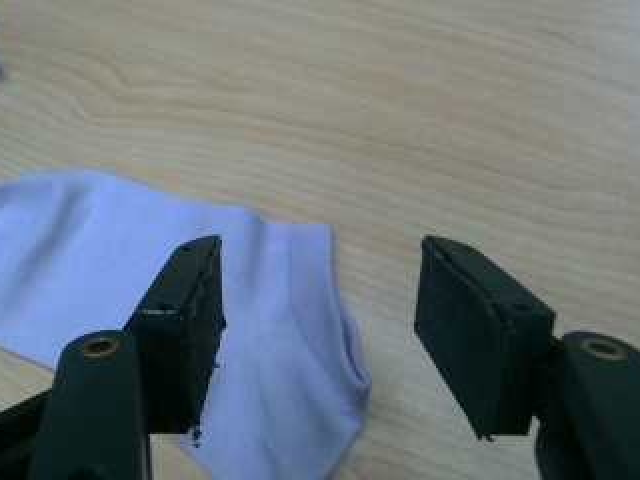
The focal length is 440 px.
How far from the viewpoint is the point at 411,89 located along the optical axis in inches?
8.30

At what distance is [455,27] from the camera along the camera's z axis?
231 millimetres

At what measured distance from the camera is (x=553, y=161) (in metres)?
0.188

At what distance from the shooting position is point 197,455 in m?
0.134

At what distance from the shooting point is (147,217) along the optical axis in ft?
0.580

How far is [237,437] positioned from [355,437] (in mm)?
37

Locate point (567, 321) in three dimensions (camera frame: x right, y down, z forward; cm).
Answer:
(8.4, 2.8, 15.5)

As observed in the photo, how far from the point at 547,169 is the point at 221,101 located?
0.490 ft

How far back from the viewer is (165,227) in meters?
0.174

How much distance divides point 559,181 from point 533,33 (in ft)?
0.302

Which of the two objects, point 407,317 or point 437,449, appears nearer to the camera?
point 437,449

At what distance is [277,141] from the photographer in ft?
0.649

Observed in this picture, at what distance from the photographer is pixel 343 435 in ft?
0.445

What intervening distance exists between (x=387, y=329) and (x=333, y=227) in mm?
46

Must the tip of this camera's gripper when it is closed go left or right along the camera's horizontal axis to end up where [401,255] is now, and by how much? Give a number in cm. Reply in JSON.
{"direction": "right", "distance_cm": 3.1}

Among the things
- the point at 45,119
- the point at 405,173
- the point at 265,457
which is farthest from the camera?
the point at 45,119

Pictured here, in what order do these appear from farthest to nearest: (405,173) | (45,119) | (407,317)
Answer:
(45,119), (405,173), (407,317)

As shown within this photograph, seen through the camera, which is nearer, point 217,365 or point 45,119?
point 217,365

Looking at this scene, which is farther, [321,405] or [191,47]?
[191,47]

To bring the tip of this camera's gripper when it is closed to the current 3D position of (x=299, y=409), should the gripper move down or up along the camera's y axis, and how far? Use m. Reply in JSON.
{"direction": "down", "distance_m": 0.047}

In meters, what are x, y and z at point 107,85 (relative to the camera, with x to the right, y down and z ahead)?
(-0.113, -0.082, 0.221)

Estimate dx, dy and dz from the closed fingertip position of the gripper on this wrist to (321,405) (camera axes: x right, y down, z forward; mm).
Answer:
(1, 46, 25)

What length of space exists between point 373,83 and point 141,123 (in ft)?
0.377

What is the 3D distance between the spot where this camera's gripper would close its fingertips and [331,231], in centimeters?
6.2

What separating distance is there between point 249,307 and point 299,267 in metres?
0.024

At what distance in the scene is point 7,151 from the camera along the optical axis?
7.91 inches

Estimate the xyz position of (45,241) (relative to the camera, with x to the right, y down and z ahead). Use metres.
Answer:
(-0.115, 0.000, 0.172)
